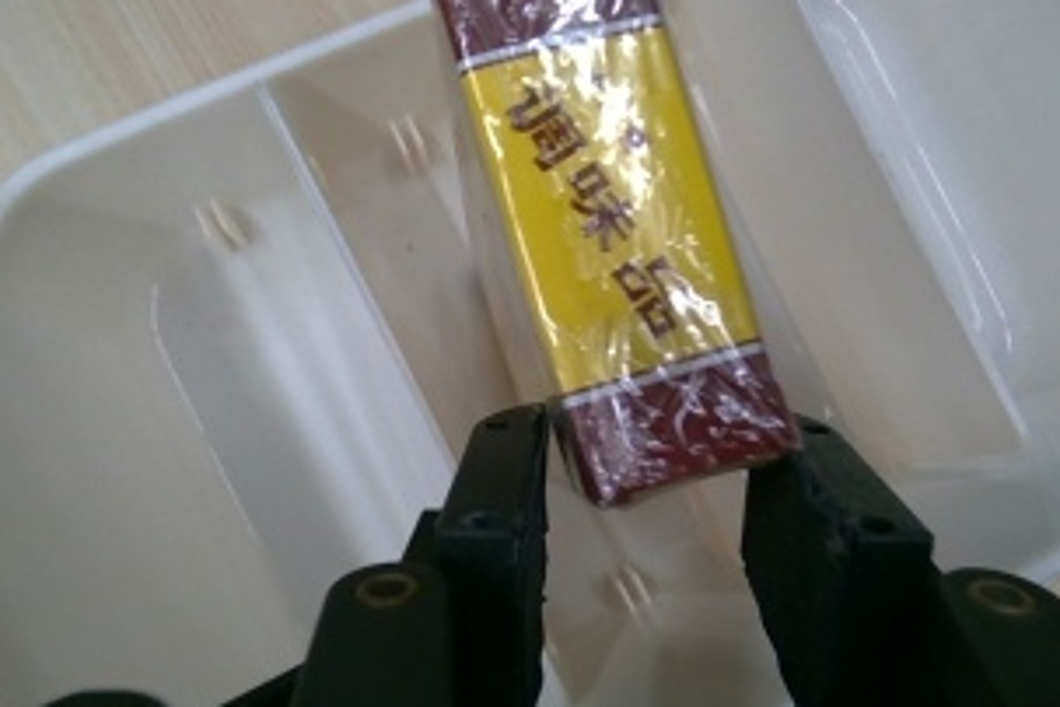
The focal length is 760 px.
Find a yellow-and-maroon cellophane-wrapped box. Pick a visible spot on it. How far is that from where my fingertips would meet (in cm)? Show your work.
Where the fingertips would meet: at (632, 453), depth ≈ 11.2 cm
Yellow-and-maroon cellophane-wrapped box: at (669, 400), depth ≈ 7.6 cm
Ahead = object depth − fingertip depth = 7.6 − 11.2 = -3.6 cm
Right of the fingertips ≈ 0.1 cm
Down from the fingertips ≈ -0.7 cm
Total distance = √(ahead² + right² + down²) = √((-3.6)² + 0.1² + (-0.7)²) = 3.7 cm
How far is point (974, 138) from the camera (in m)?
0.205
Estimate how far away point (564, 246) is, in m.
0.076
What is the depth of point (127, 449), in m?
0.168
